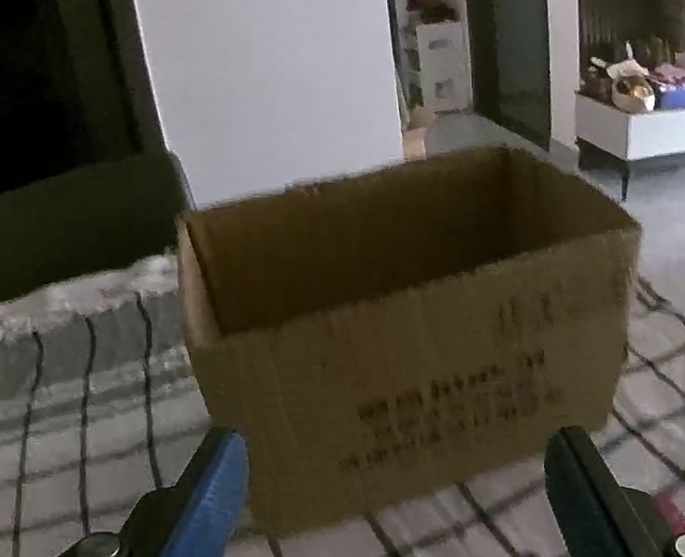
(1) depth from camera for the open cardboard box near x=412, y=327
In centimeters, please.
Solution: About 25.1 cm
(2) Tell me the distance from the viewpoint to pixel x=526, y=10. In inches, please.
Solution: About 105.6 in
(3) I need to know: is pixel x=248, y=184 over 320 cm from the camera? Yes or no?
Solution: No
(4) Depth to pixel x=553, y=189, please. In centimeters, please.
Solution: About 34.5 cm
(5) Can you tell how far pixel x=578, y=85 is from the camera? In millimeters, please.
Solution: About 2334 mm
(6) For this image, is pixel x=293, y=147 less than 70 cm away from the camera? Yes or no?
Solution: No
